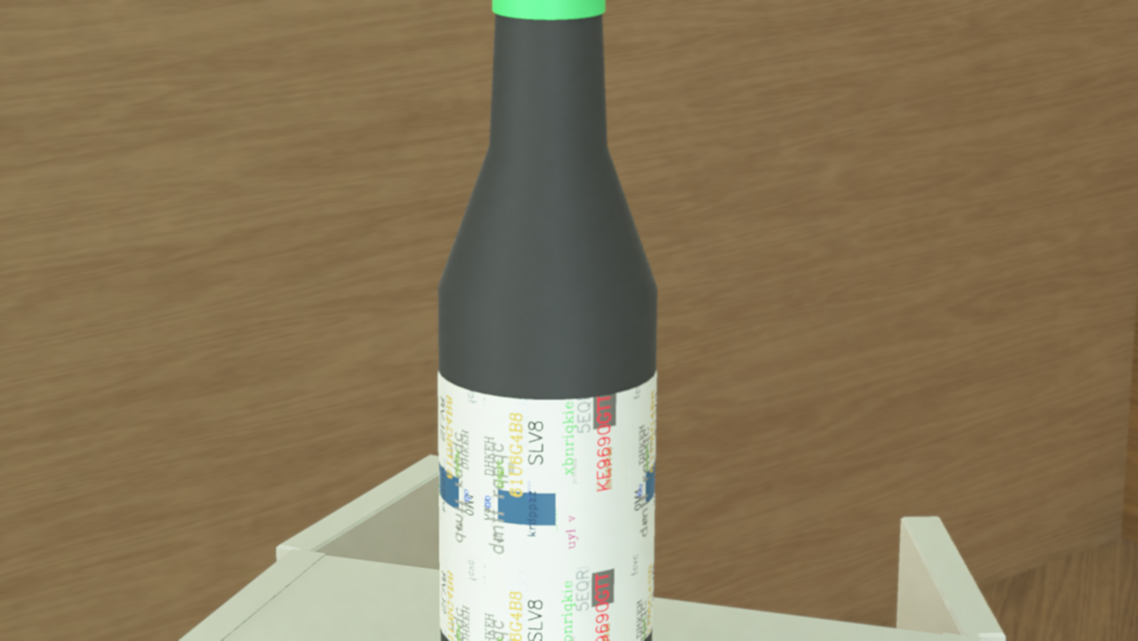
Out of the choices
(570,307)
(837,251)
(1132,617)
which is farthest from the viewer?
(1132,617)

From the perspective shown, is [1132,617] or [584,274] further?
[1132,617]

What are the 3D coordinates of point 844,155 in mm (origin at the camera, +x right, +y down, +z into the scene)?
(416, -249, 4077)

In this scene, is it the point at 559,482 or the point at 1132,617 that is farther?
the point at 1132,617

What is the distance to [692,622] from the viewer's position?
86.9 centimetres

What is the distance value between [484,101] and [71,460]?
74.3 centimetres

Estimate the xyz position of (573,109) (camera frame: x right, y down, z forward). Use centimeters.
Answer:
(0.1, -5.5, 70.8)

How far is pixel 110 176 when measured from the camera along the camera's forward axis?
3.228m

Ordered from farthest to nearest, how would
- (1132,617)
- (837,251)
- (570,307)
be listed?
(1132,617) > (837,251) > (570,307)

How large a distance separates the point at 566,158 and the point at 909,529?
29.7 cm

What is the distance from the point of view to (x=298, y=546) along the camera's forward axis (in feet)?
3.064

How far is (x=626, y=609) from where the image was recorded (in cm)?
73.9

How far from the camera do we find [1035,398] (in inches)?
177.79

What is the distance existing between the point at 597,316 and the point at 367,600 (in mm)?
212

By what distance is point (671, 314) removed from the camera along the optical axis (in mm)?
3903

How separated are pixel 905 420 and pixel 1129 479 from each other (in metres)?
0.624

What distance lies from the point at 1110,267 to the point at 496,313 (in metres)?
3.980

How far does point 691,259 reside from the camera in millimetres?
3907

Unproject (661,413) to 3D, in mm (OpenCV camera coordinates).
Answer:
(135, 136, 3933)

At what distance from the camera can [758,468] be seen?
4097 mm

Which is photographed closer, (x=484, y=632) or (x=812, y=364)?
(x=484, y=632)

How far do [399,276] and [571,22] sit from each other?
9.384 ft

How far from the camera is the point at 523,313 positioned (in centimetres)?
70.8
